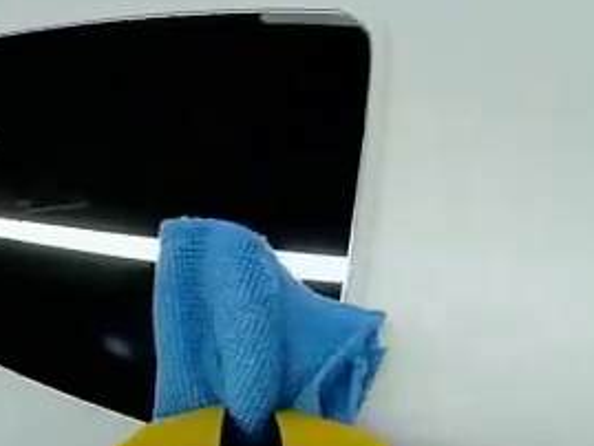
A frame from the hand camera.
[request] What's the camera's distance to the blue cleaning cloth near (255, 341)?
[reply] 0.108 metres
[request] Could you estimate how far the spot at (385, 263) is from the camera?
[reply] 0.141 metres
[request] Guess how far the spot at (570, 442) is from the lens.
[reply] 0.116 metres
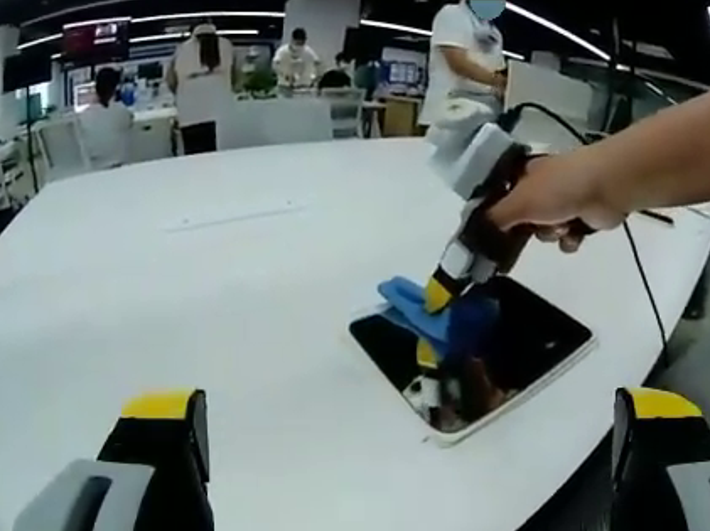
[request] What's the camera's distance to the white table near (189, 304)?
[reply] 0.403 metres
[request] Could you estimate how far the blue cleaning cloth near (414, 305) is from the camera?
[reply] 0.355 metres
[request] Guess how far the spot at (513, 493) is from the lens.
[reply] 0.199 metres
